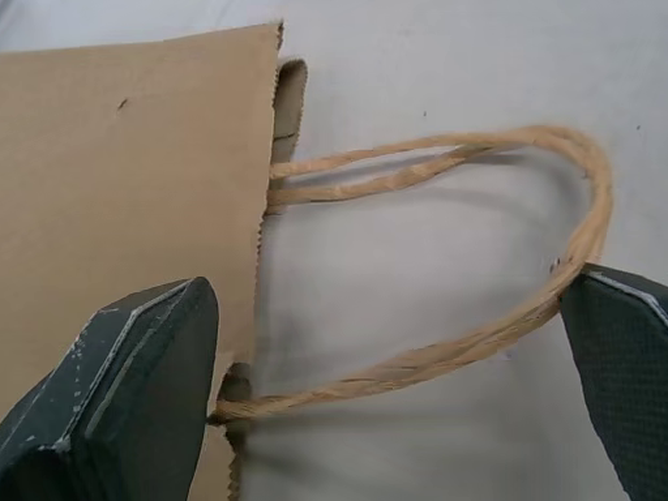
Prompt: For this image, determine the depth of the surface at column 465, row 77. Use centimeters. Digits only.
Response: 15.3

Prompt: Hey, which is nearer the camera, the surface at column 303, row 189 or the surface at column 236, row 395?
Response: surface at column 236, row 395

Prompt: Out of the surface at column 222, row 78 and the surface at column 287, row 243, which one is the farther away?
Response: surface at column 222, row 78

Prompt: Guess how far the surface at column 613, row 291 is from the lens. Use centimeters. Digits only.
Response: 8.0

Prompt: Please estimate how far the surface at column 303, row 189 lies from the surface at column 287, row 243. Use centimeters. Digits only.
Response: 1.8

Prompt: depth of the surface at column 69, row 362
Use centimeters. Digits only.
Response: 6.3

